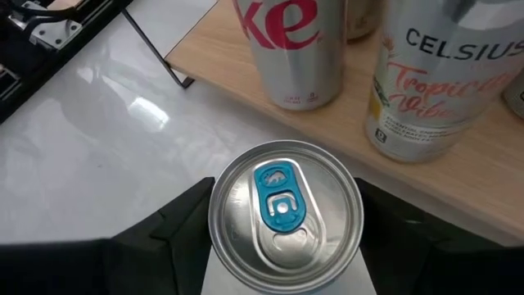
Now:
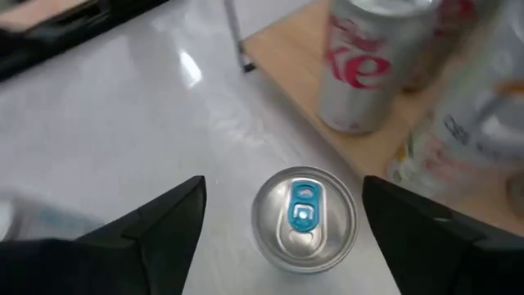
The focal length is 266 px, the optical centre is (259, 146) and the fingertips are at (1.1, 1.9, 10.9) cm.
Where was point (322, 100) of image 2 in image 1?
[267, 82]
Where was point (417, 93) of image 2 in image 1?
[366, 39]
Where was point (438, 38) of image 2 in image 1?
out of view
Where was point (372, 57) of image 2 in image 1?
[292, 1]
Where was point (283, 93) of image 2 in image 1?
[229, 94]
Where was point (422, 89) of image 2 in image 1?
[371, 34]
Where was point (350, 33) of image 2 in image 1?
out of view
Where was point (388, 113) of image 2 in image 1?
[343, 70]
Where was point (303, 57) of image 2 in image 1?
[233, 48]
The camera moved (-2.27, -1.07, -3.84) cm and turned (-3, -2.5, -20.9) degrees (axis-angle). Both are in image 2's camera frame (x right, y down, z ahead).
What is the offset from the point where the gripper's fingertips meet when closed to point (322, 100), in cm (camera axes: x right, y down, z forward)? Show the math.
Match in image 1: (267, 82)
Lens distortion: small
With the camera's turn undone = (267, 82) rotated by (3, 2.5, 20.9) degrees = (304, 76)
Disparity in y = 76 - 100 = -24 px
Pixels from centre = 76 - 146 = -70 px
Depth = (focal length × move down - pixels from centre × move ahead) / disparity = (266 × (-1.07) - (-70) × (-3.84)) / (-24) = (-284.62 - 268.8) / (-24) = -553.42 / (-24) = 23.1 cm
Right of the camera = (x - centre x) × depth / focal length = (322 - 259) × 23.1 / 266 = 5.5 cm
Down from the camera = (y - centre y) × depth / focal length = (100 - 146) × 23.1 / 266 = -4.0 cm
Offset = (right, down, depth) - fingertips = (5.5, -4.0, 23.1) - (1.1, 1.9, 10.9) = (4.4, -5.9, 12.2) cm
Between the fingers? no
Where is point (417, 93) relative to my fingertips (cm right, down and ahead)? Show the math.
Match in image 1: (366, 39)
Lens distortion: small
With the camera's turn undone = (366, 39) rotated by (3, 2.5, 20.9) degrees = (417, 70)
Disparity in y = 70 - 93 = -23 px
Pixels from centre = 70 - 146 = -76 px
Depth = (focal length × move down - pixels from centre × move ahead) / disparity = (266 × (-1.07) - (-76) × (-3.84)) / (-23) = (-284.62 - 291.84) / (-23) = -576.46 / (-23) = 25.1 cm
Right of the camera ≈ 15.1 cm
Down from the camera ≈ -5.1 cm
Offset = (right, down, depth) - fingertips = (15.1, -5.1, 25.1) - (1.1, 1.9, 10.9) = (14.0, -7.0, 14.2) cm
Between the fingers? no
